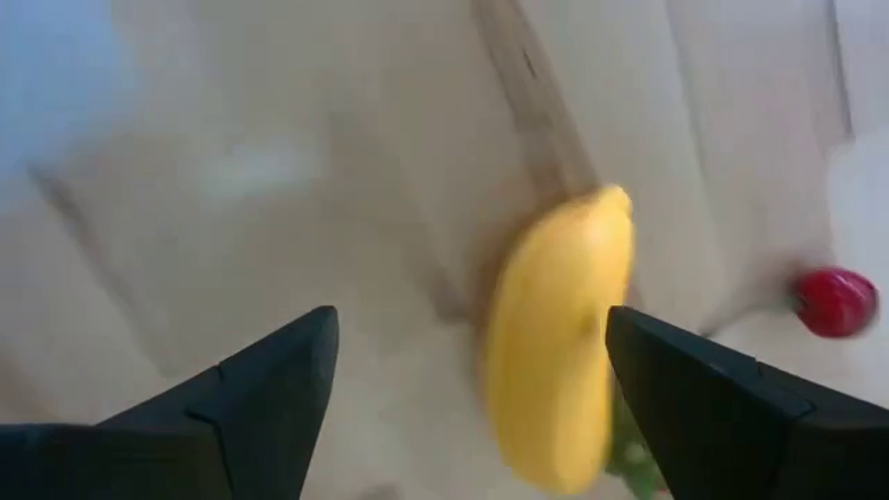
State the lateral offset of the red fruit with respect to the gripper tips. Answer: From here, 12 cm to the right.
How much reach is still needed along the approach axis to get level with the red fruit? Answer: That'd be 4 cm.
